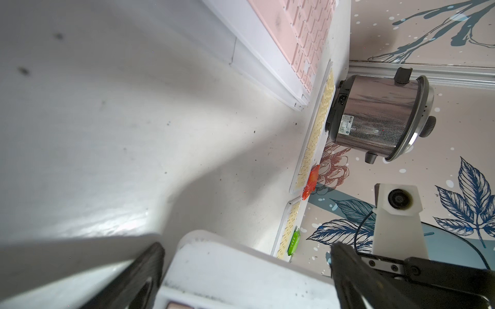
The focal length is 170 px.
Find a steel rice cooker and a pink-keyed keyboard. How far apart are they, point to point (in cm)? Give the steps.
Steel rice cooker: at (379, 118), depth ≈ 40.7 cm
Pink-keyed keyboard: at (296, 20), depth ≈ 13.2 cm
Gap in the image plane ≈ 27.3 cm
Depth gap = 40.7 - 13.2 = 27.5 cm
Total distance = √(gap in the image plane² + depth gap²) = √(27.3² + 27.5²) = 38.7 cm
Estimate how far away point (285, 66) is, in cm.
13.9
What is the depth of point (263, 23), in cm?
10.0
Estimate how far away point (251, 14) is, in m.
0.089
